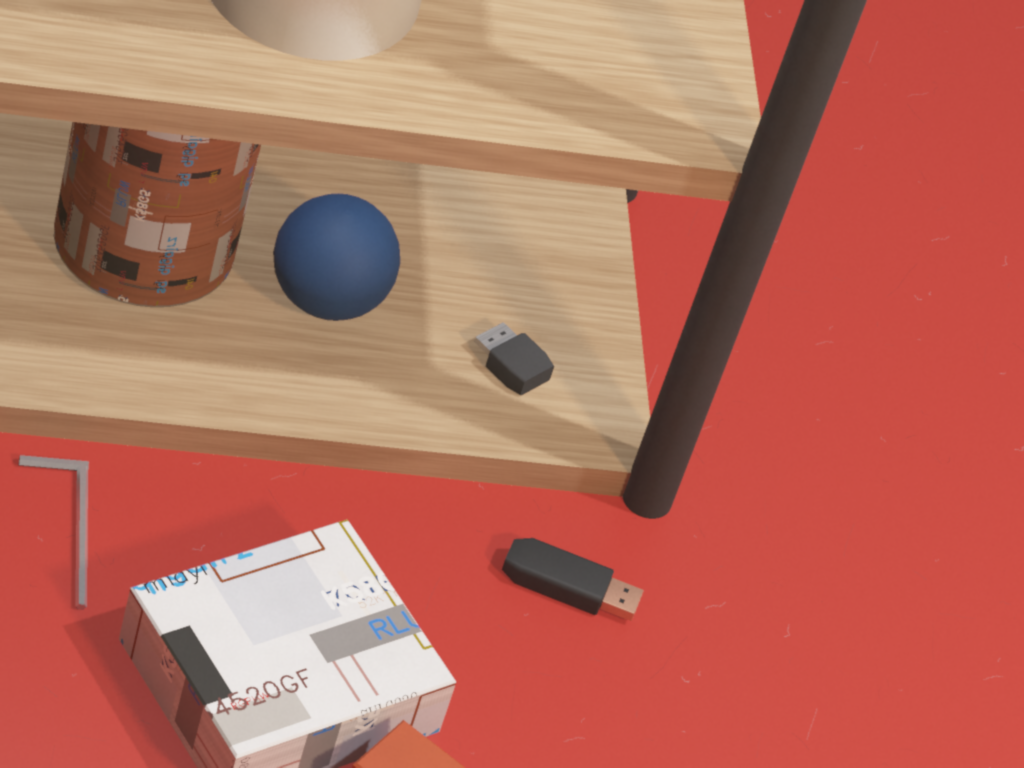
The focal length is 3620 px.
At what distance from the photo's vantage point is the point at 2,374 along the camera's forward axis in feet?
4.12

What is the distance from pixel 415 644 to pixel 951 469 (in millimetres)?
252

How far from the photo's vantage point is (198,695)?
1.16 m

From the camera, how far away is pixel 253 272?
4.314 ft

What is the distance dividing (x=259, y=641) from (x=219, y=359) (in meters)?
0.14

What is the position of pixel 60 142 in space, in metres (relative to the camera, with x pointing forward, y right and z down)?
(1.338, -0.167, -0.089)

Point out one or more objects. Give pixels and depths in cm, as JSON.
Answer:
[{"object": "plug", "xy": [515, 359], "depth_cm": 130.1}, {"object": "hex key", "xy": [80, 515], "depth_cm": 123.3}]

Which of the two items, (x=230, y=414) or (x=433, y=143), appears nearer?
(x=433, y=143)

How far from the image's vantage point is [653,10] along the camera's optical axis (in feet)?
4.03

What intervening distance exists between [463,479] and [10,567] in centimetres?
16.9

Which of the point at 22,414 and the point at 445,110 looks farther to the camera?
the point at 22,414

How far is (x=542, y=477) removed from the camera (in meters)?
1.29

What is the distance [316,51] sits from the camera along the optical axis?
46.08 inches

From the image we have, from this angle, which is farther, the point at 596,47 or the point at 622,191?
the point at 622,191

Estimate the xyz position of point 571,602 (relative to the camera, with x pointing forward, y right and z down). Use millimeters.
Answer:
(1255, 21, 76)

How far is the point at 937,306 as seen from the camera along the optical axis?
1.40m

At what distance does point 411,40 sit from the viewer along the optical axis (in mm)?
1190

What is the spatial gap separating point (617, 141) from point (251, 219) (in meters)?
0.20
